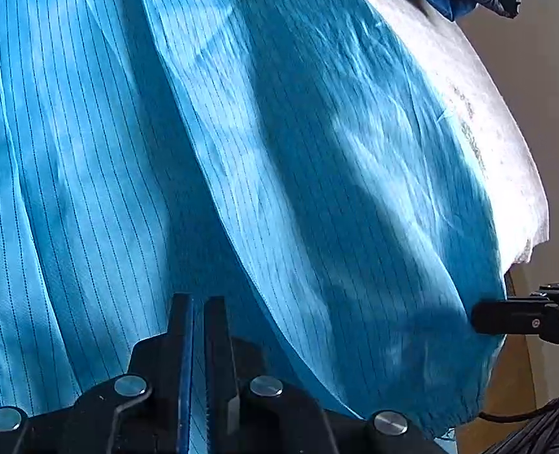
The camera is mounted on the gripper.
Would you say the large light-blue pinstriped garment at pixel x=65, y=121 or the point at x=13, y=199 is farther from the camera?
That's the large light-blue pinstriped garment at pixel x=65, y=121.
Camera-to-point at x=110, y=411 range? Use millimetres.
Maybe 68mm.
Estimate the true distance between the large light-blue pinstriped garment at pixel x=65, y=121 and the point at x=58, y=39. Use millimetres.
approx 48mm
